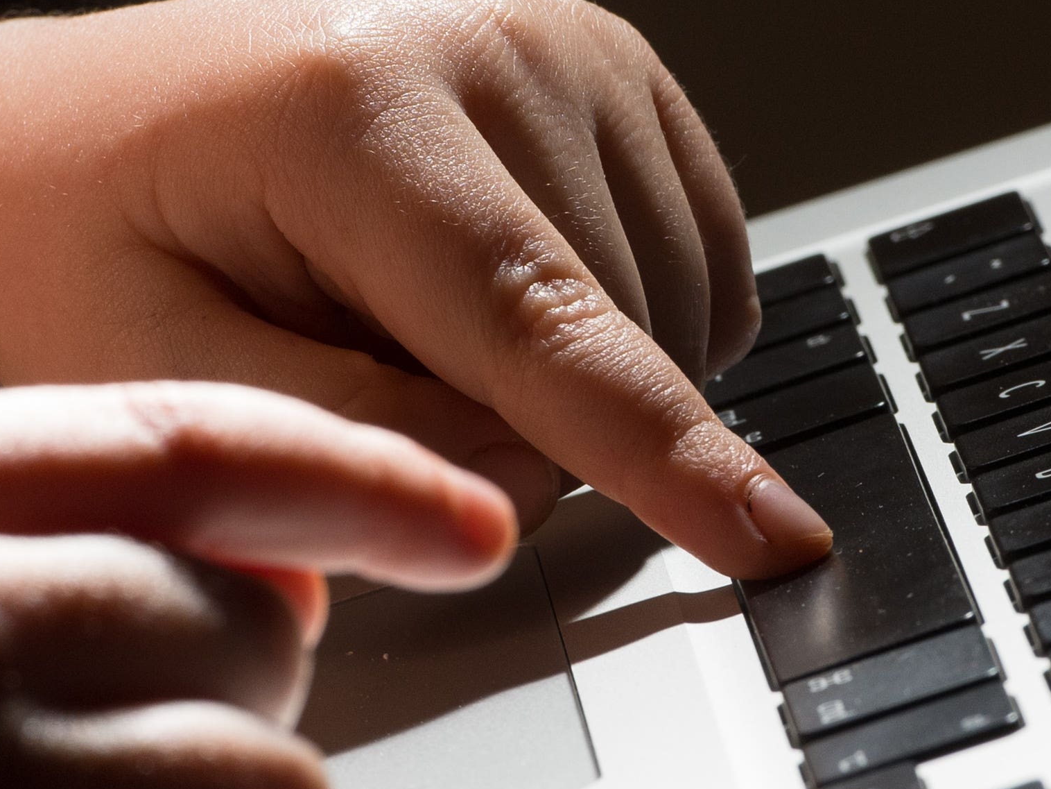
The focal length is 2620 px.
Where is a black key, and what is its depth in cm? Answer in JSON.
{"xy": [866, 556], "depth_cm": 26.0}
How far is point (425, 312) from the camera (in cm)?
25.8
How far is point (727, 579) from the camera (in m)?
0.265
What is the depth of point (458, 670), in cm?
26.4
